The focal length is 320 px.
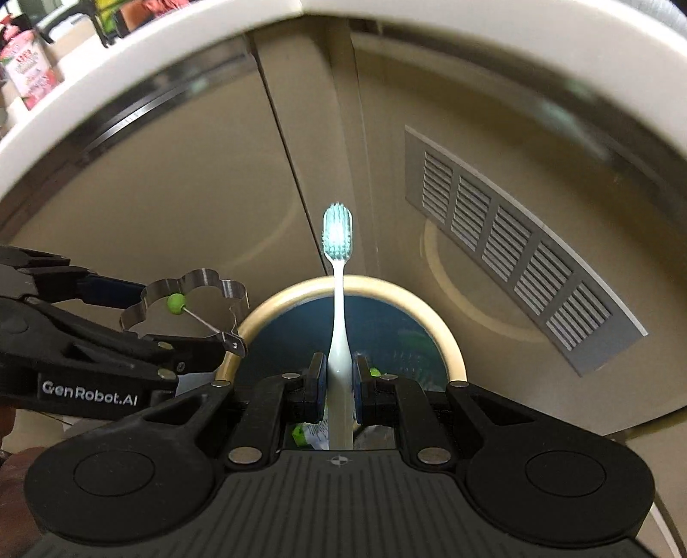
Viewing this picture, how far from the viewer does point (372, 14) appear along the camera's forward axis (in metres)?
0.149

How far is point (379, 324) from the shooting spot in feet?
1.455

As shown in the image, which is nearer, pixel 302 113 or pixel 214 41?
pixel 214 41

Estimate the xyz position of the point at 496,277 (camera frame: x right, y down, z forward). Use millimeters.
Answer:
(128, -7, 244)

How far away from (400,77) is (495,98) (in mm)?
87

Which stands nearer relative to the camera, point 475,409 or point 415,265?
point 475,409

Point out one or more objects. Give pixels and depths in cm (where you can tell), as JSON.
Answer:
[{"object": "pink bottle", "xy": [30, 73]}, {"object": "white toothbrush", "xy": [339, 301]}, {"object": "grey vent grille", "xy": [515, 241], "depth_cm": 20.1}]

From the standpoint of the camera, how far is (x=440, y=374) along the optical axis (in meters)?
0.351

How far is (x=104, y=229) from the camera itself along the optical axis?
0.250m

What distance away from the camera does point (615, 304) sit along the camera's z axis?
0.138m

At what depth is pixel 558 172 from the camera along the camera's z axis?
13.7 cm

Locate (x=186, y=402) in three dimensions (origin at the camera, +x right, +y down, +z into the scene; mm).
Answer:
(-43, 32, 77)

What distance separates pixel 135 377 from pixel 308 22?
0.305 metres

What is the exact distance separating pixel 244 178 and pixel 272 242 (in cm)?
10.7

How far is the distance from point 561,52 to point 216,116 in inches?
10.61

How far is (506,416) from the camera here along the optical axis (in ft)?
0.237

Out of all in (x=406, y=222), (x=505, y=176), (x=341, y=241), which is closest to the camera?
(x=341, y=241)

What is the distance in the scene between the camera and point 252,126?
276 millimetres
